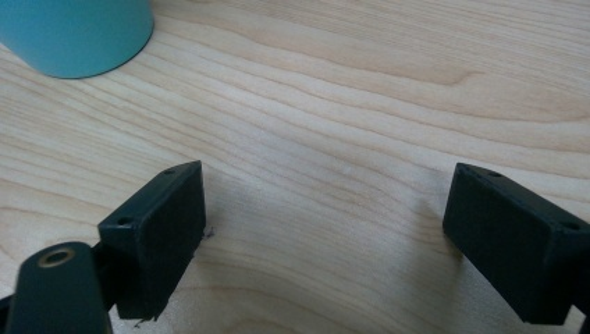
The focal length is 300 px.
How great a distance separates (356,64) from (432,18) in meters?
0.05

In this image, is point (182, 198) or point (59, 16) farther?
point (59, 16)

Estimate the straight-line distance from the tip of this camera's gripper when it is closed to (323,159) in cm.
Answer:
0.9

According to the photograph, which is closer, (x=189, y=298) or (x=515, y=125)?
(x=189, y=298)

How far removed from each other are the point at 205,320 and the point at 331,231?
4.7 cm

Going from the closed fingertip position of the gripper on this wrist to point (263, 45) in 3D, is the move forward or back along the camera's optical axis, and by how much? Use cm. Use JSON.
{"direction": "forward", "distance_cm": 2.9}

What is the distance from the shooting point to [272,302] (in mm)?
90

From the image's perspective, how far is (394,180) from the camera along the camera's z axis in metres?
0.11

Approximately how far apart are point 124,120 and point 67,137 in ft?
0.07

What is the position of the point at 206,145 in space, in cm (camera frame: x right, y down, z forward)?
(-3.4, -0.8, 11.6)

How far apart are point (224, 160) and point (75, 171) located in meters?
0.06

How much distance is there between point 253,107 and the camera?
0.12 m

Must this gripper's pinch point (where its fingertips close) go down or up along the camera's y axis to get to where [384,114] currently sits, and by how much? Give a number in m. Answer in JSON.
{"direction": "up", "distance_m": 0.027}

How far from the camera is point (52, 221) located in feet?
0.34

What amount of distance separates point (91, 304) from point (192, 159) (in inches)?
2.82

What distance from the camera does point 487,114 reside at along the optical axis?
121 millimetres

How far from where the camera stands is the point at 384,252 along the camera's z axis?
3.81 inches

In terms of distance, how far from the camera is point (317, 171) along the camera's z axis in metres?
0.11

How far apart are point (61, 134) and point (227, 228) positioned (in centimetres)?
8.0

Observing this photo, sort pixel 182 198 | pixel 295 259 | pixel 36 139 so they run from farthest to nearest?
pixel 36 139 → pixel 295 259 → pixel 182 198

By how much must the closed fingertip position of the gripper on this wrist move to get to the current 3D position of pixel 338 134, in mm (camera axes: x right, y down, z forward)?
(8, -19, 5)

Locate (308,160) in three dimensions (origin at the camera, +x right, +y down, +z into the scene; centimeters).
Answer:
(0.5, -0.2, 11.2)

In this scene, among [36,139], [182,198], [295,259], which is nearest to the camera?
[182,198]

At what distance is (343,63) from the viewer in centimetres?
13.5

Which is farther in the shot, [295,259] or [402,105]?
[402,105]

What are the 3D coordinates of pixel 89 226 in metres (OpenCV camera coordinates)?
(-0.069, 0.020, 0.102)

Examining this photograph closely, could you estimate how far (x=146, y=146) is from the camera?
0.381ft
